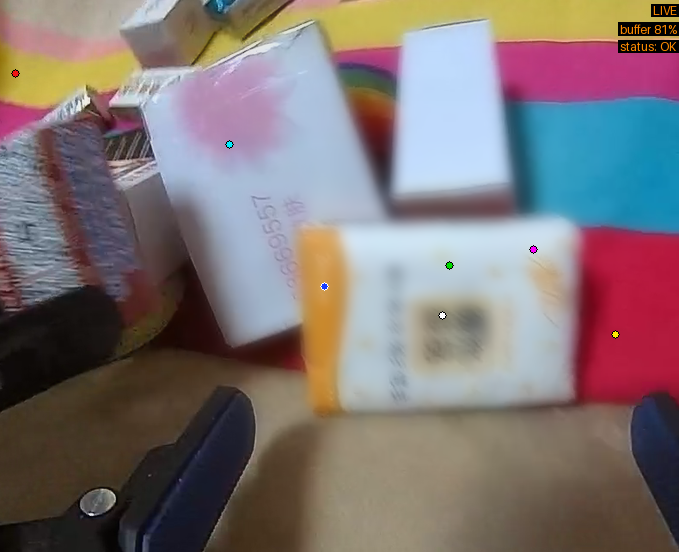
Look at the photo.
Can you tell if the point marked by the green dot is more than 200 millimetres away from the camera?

No

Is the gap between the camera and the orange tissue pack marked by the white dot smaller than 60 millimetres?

No

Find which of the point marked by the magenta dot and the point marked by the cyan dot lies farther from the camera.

point marked by the cyan dot

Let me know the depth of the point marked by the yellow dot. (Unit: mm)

151

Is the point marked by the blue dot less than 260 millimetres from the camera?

Yes

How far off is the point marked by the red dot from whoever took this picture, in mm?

368

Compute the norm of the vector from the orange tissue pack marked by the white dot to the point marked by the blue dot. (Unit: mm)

30

